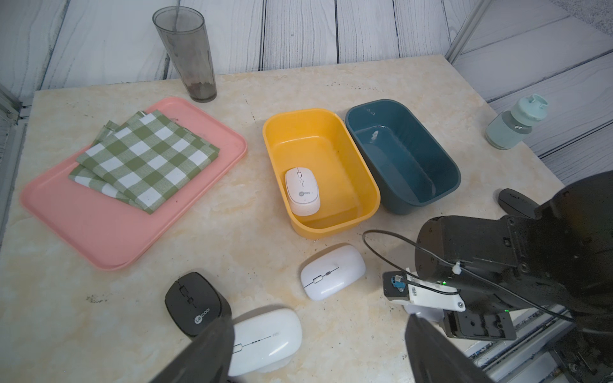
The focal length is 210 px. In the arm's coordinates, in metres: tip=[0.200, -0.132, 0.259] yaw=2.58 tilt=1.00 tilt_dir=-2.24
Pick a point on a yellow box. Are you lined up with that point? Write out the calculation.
Yellow box: at (307, 138)
Where the gripper would land if lowered straight down: (285, 329)
Gap right in the image ≈ 0.026 m
Gap up in the image ≈ 0.339 m
Image right, in the arm's axes = (cos(yaw), sin(yaw)) = (cos(2.58), sin(2.58)) = (-0.846, 0.533)
Image up, in the arm's axes = (-sin(yaw), cos(yaw)) = (-0.533, -0.846)
Move = gap right × image right + gap up × image up = 0.026 × (-0.846, 0.533) + 0.339 × (-0.533, -0.846) = (-0.203, -0.273) m
Target = tip + move = (0.200, -0.132) + (-0.203, -0.273) = (-0.003, -0.405) m
Distance to move = √((-0.203)² + (-0.273)²) = 0.340 m
Lined up (within 0.02 m)? 0.340 ≥ 0.02, so no
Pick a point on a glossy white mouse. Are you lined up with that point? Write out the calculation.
Glossy white mouse: at (301, 182)
Where the gripper would land if lowered straight down: (285, 329)
Gap right in the image ≈ 0.014 m
Gap up in the image ≈ 0.213 m
Image right, in the arm's axes = (cos(yaw), sin(yaw)) = (cos(2.58), sin(2.58)) = (-0.846, 0.533)
Image up, in the arm's axes = (-sin(yaw), cos(yaw)) = (-0.533, -0.846)
Move = gap right × image right + gap up × image up = 0.014 × (-0.846, 0.533) + 0.213 × (-0.533, -0.846) = (-0.125, -0.173) m
Target = tip + move = (0.200, -0.132) + (-0.125, -0.173) = (0.075, -0.305) m
Distance to move = √((-0.125)² + (-0.173)²) = 0.213 m
Lined up (within 0.02 m)? 0.213 ≥ 0.02, so no
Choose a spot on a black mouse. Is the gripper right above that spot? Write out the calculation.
Black mouse: at (194, 302)
Where the gripper would land if lowered straight down: (285, 329)
Gap right in the image ≈ -0.123 m
Gap up in the image ≈ 0.028 m
Image right, in the arm's axes = (cos(yaw), sin(yaw)) = (cos(2.58), sin(2.58)) = (-0.846, 0.533)
Image up, in the arm's axes = (-sin(yaw), cos(yaw)) = (-0.533, -0.846)
Move = gap right × image right + gap up × image up = -0.123 × (-0.846, 0.533) + 0.028 × (-0.533, -0.846) = (0.089, -0.089) m
Target = tip + move = (0.200, -0.132) + (0.089, -0.089) = (0.289, -0.221) m
Distance to move = √(0.089² + (-0.089)²) = 0.126 m
Lined up (within 0.02 m)? 0.126 ≥ 0.02, so no
